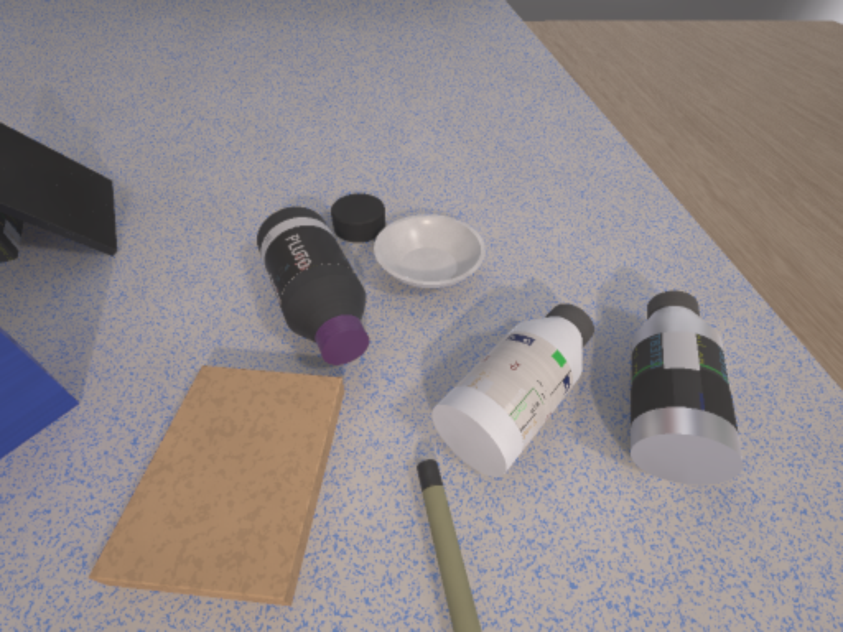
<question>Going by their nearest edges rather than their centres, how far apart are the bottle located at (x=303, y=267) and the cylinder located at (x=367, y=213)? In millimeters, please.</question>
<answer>21</answer>
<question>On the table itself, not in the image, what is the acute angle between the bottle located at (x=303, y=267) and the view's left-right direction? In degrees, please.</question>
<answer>63</answer>
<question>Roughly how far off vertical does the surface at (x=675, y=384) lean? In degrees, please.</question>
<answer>62</answer>
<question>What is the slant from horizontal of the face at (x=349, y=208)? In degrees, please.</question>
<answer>0</answer>
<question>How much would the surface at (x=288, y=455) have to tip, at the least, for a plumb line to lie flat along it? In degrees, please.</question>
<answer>90</answer>
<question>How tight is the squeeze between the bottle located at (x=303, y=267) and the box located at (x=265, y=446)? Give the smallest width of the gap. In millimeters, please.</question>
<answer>8</answer>
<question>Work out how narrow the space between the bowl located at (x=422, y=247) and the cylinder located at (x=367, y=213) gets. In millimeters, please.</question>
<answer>19</answer>
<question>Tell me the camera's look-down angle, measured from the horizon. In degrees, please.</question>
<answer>48</answer>
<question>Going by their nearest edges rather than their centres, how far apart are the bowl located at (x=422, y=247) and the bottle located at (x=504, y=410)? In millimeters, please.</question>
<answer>57</answer>
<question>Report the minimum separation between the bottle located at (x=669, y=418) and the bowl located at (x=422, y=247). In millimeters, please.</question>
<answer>112</answer>
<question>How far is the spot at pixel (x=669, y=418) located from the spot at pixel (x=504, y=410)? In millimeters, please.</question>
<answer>81</answer>
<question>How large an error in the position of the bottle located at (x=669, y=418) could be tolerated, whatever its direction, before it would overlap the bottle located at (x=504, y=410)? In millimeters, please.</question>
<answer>25</answer>
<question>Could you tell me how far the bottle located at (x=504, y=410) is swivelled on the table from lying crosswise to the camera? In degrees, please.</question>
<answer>48</answer>
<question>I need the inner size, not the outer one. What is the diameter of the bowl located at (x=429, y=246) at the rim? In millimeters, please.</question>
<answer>78</answer>
